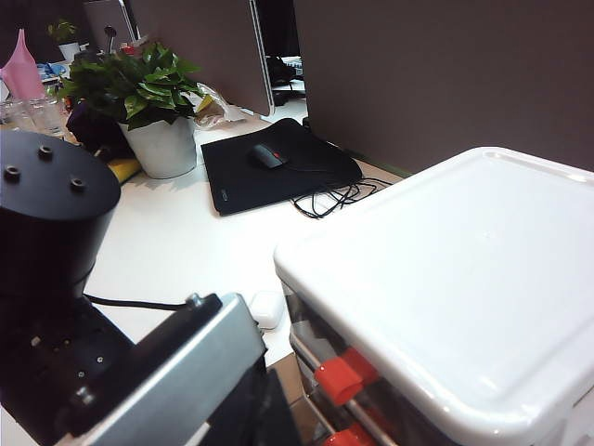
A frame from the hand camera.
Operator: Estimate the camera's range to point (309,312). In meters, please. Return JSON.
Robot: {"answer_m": 0.190}
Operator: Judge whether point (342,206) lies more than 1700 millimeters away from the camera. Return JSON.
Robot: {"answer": false}
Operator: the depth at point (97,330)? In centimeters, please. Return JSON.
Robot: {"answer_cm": 21.5}
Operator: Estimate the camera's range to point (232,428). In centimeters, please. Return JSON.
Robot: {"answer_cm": 7.9}
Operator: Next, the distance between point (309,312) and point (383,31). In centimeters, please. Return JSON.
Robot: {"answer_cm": 61.8}
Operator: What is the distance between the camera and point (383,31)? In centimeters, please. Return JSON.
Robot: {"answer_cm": 68.5}
